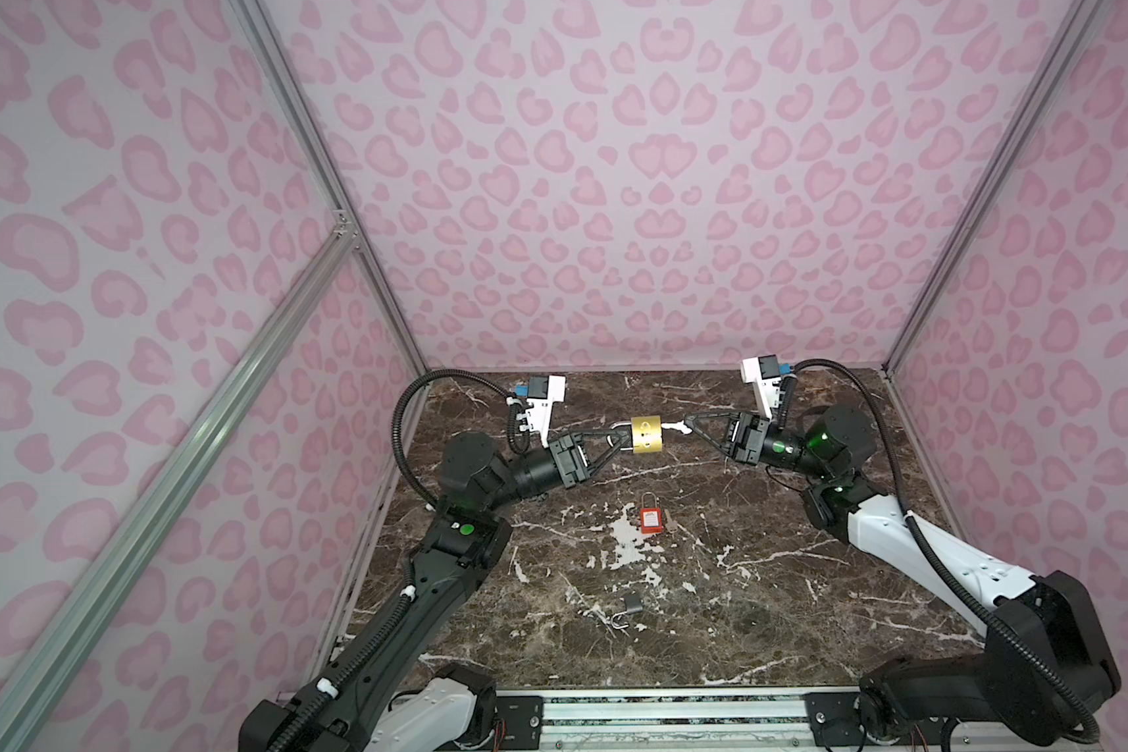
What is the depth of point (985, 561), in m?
0.48
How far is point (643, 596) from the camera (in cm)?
87.2
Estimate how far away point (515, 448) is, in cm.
59.0
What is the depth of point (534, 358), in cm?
124.9
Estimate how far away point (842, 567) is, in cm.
90.4
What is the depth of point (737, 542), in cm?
94.0
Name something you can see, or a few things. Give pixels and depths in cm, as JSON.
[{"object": "red padlock", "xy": [653, 519], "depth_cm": 94.9}]
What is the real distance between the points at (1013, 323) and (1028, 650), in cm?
71.0
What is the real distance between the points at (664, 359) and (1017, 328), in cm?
71.2
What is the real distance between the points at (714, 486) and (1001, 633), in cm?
62.2
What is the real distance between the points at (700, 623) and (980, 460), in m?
0.65
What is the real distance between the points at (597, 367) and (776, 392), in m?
0.66
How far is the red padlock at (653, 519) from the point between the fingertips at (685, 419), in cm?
33.8
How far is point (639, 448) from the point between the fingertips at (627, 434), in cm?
2.4
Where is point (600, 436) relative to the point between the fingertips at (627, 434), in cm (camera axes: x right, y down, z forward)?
-3.4, 0.1, -1.8
